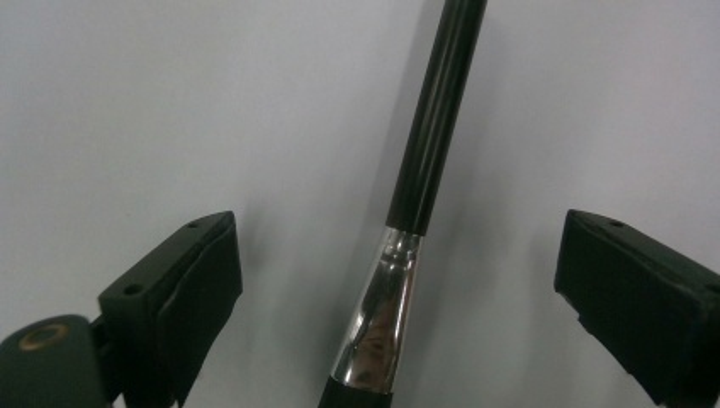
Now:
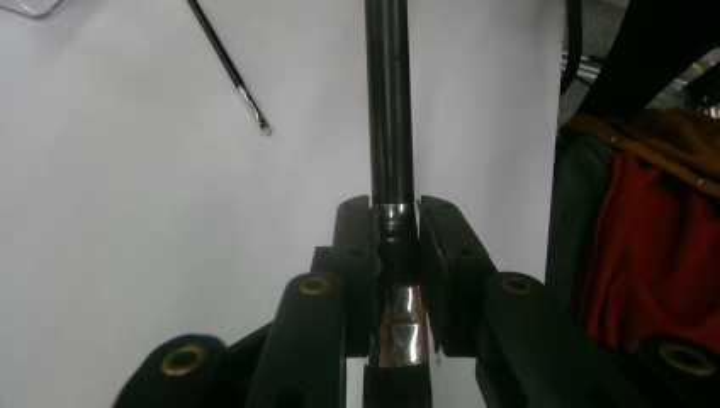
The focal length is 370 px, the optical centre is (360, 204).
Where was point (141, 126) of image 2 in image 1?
out of view
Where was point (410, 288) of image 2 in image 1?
moved
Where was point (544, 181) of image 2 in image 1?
out of view
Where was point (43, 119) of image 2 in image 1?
out of view
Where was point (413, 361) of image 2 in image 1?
moved
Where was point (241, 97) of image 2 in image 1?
out of view
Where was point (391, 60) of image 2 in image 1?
moved
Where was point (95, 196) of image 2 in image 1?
out of view
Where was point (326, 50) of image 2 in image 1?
out of view
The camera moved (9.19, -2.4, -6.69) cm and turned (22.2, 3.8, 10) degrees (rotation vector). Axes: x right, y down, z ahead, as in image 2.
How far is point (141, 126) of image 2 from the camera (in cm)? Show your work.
In image 1: out of view, so can't triangulate
Estimated depth ≈ 21.2 cm
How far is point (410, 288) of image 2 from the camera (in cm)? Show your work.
In image 1: it moved, so can't triangulate
Estimated depth ≈ 8.9 cm
